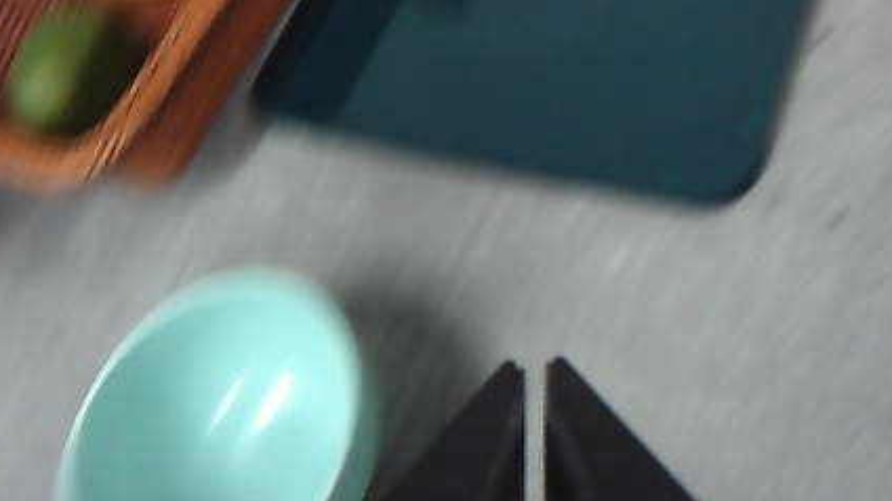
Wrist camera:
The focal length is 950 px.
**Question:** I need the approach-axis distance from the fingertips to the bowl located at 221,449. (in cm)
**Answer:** Around 21.4 centimeters

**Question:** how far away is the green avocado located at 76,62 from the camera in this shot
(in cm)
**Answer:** Around 48.6 centimeters

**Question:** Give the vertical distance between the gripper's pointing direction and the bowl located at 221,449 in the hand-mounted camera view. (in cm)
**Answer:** Down: 17.6 centimeters

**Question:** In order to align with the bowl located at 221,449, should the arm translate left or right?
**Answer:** Left

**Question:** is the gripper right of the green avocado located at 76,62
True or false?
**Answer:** True

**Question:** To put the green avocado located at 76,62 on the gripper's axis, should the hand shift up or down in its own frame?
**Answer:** Down

